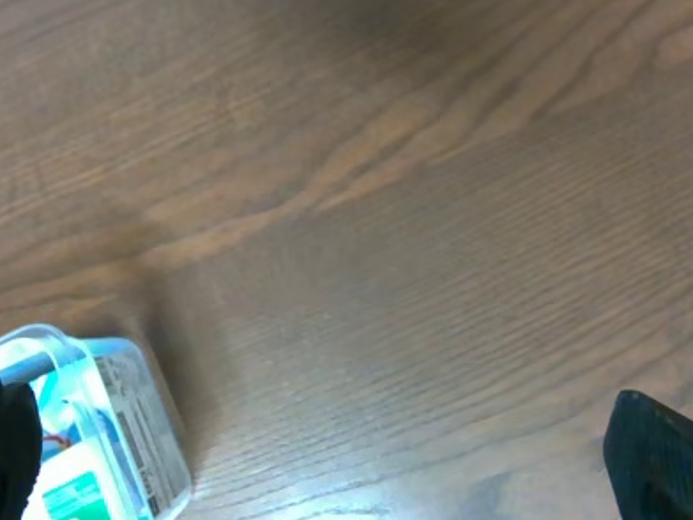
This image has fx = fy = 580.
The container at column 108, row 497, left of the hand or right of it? Pretty sure it's left.
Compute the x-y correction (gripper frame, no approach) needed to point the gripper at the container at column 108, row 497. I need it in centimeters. The gripper should go 11 centimeters to the left and 18 centimeters down.
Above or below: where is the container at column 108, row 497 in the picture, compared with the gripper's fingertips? In the picture, the container at column 108, row 497 is below the gripper's fingertips.
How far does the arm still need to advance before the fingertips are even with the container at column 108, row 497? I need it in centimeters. About 14 centimeters, forward only.
